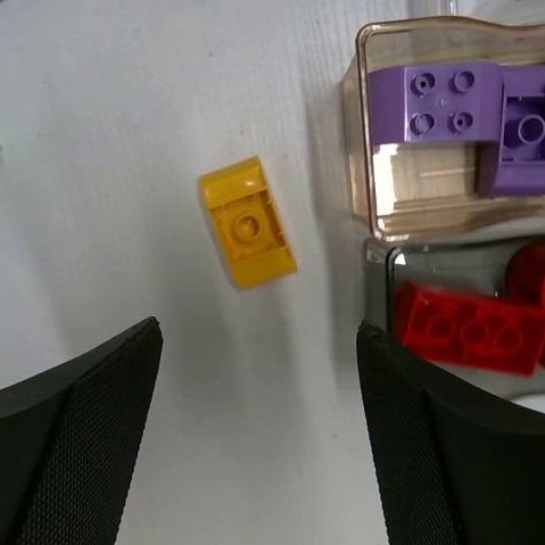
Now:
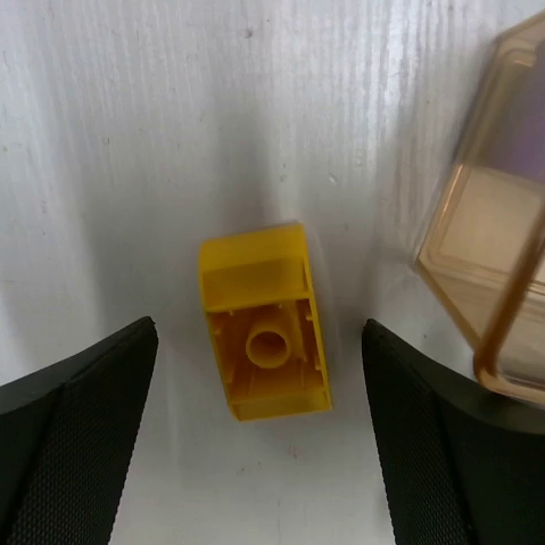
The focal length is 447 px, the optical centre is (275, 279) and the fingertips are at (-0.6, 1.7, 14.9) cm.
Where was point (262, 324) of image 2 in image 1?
[242, 210]
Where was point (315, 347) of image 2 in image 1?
[275, 220]
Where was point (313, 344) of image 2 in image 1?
[274, 219]
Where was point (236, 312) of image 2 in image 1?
[226, 205]
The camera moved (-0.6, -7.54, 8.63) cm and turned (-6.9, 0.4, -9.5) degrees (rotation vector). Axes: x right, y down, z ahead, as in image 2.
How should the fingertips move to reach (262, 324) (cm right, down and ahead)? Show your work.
Match in image 1: (242, 210)
Lens distortion: small
Without the rotation = (242, 210) rotated by (6.9, -0.4, 9.5) degrees = (255, 149)
Shift in y = 149 - 324 = -175 px
Pixels from centre = 149 - 279 = -130 px
Depth = (focal length · move down - pixels from centre · move ahead) / shift = (447 · (-7.54) - (-130) · 8.63) / (-175) = (-3370.38 - (-1121.9)) / (-175) = -2248.48 / (-175) = 12.8 cm
Right of the camera = (x - centre x) · depth / focal length = (262 - 275) · 12.8 / 447 = -0.4 cm
Down from the camera = (y - centre y) · depth / focal length = (324 - 279) · 12.8 / 447 = 1.3 cm
From the fingertips = (right, down, depth) - fingertips = (-0.4, 1.3, 12.8) - (-0.6, 1.7, 14.9) = (0.2, -0.4, -2.1) cm
Is that point where the fingertips would close? no
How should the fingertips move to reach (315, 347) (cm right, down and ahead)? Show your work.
Match in image 1: (275, 220)
Lens distortion: small
Without the rotation = (275, 220) rotated by (6.9, -0.4, 9.5) degrees = (286, 165)
Shift in y = 165 - 347 = -182 px
Pixels from centre = 165 - 279 = -114 px
Depth = (focal length · move down - pixels from centre · move ahead) / shift = (447 · (-7.54) - (-114) · 8.63) / (-182) = (-3370.38 - (-983.82)) / (-182) = -2386.56 / (-182) = 13.1 cm
Right of the camera = (x - centre x) · depth / focal length = (315 - 275) · 13.1 / 447 = 1.2 cm
Down from the camera = (y - centre y) · depth / focal length = (347 - 279) · 13.1 / 447 = 2.0 cm
From the fingertips = (right, down, depth) - fingertips = (1.2, 2.0, 13.1) - (-0.6, 1.7, 14.9) = (1.8, 0.3, -1.8) cm
Is that point where the fingertips would close? maybe
